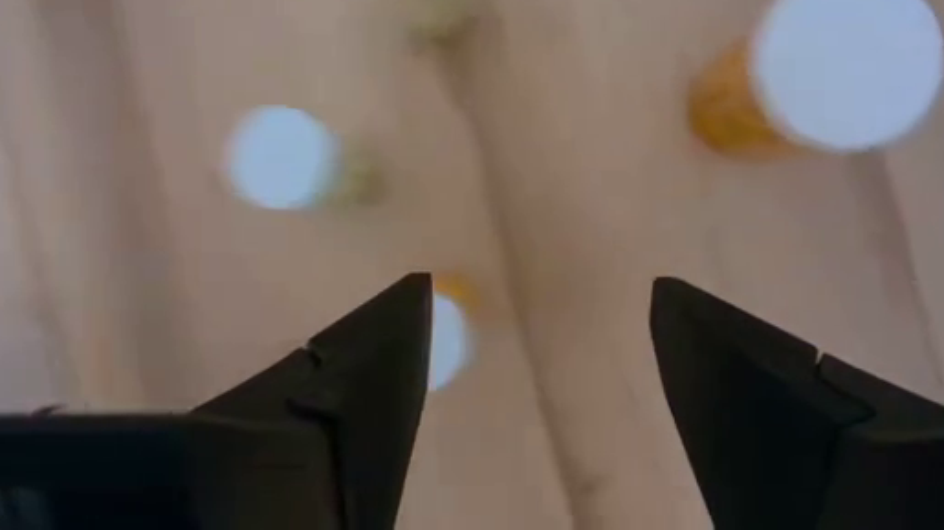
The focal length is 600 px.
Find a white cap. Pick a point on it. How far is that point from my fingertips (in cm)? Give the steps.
Where the fingertips would meet: pixel (553, 309), depth: about 11.0 cm
White cap: pixel (847, 63), depth: about 14.3 cm
Forward = object depth - fingertip depth = 14.3 - 11.0 = 3.3 cm
Right of the fingertips: about 7.5 cm
Down from the fingertips: about -5.4 cm
Straight-line distance = sqrt(forward^2 + right^2 + down^2) = sqrt(3.3^2 + 7.5^2 + (-5.4)^2) = 9.8 cm
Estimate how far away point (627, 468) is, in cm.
22.7
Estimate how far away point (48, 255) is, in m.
0.220
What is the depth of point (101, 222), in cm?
22.2
